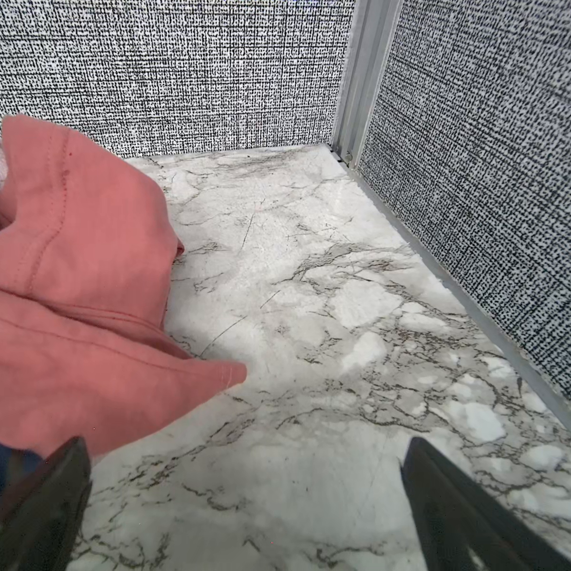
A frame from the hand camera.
the cloth seen at [26, 316] approach-axis distance ahead of gripper: 4.6 cm
side shift to align with the cloth seen at [26, 316]: left 8.7 cm
the cloth seen at [26, 316] vertical alignment error from the tool axis, hand camera: up 1.6 cm
